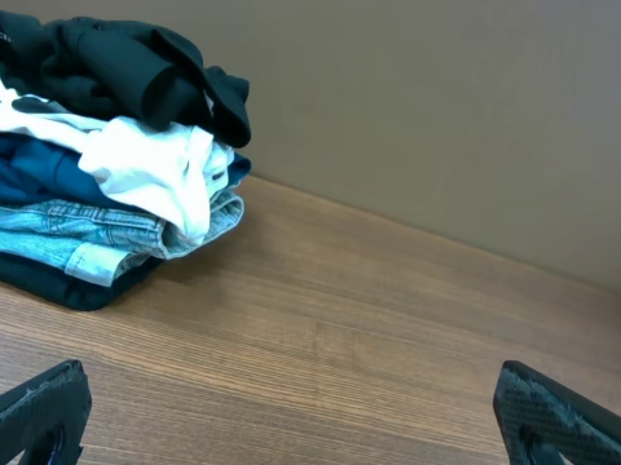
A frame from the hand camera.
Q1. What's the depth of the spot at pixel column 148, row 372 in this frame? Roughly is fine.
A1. 11 inches

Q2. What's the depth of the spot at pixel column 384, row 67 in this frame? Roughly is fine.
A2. 21 inches

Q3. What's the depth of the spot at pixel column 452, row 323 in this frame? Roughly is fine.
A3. 19 inches

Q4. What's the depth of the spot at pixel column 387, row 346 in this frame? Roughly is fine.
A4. 16 inches

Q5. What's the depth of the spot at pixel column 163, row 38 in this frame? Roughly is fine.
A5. 13 inches

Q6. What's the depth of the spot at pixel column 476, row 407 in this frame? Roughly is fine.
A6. 15 inches

